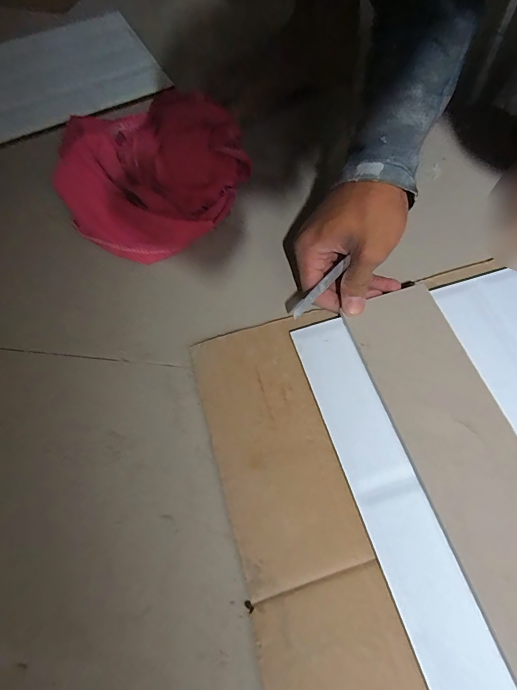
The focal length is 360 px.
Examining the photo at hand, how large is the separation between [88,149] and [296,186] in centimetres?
23.2

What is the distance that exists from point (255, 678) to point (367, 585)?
9.3 centimetres

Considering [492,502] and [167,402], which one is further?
[167,402]

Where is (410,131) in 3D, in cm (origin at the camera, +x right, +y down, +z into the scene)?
(11.7, -16.5, 28.1)

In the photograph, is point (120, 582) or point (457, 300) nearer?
point (120, 582)

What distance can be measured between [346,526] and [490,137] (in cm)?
53.6

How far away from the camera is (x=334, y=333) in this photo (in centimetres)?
33.6

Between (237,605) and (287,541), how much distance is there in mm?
54

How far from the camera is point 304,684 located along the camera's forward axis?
233 millimetres

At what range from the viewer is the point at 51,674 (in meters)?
0.239

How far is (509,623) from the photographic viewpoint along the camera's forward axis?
0.778 ft

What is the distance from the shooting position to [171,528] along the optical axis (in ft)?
0.914

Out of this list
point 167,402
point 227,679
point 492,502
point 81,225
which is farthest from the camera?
point 81,225

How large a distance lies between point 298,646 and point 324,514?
0.270ft

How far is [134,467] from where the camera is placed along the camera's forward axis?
29.9cm

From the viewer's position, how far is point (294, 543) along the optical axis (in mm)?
268

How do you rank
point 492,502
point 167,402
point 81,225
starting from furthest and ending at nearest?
point 81,225 → point 167,402 → point 492,502

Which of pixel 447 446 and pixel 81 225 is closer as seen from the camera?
pixel 447 446

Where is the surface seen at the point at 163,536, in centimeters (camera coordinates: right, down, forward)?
(-7.2, 14.5, 27.7)

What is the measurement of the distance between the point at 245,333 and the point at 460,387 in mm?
191

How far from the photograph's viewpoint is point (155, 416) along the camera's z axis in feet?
1.041

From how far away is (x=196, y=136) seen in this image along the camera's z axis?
0.369 meters

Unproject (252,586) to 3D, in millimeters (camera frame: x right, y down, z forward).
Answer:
(-4, 172, 259)
